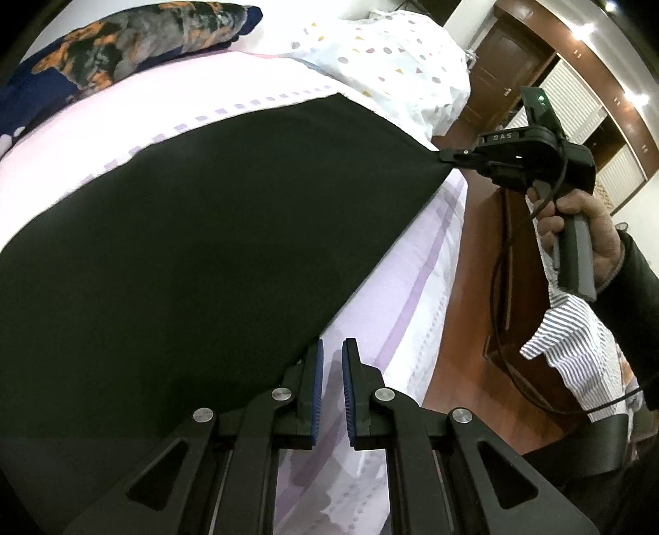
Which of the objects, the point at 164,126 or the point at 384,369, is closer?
the point at 384,369

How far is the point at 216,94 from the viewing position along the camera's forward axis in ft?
0.706

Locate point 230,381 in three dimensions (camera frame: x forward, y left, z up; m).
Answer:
(0.101, 0.045, -0.045)

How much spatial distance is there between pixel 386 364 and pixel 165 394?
113 millimetres

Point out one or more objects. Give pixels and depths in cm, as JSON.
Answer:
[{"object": "black pants", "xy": [198, 231], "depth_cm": 12.7}, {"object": "bed", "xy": [412, 288], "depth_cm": 16.6}]

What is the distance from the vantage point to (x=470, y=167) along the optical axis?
0.237 meters

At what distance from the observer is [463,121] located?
8.597ft

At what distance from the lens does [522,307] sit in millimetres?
834

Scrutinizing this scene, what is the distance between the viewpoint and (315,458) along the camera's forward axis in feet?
0.306

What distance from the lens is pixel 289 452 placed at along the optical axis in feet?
0.299

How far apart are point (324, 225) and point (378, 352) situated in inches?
3.36

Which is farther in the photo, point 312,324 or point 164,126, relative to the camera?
point 164,126

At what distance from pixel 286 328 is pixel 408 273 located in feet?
0.315

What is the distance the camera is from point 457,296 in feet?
3.446

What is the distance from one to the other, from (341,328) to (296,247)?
2.08 inches

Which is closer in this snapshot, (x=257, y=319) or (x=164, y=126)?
(x=257, y=319)

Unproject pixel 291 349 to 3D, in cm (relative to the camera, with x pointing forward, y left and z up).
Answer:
(11.7, 1.9, -3.3)

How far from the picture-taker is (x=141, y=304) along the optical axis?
0.323 feet
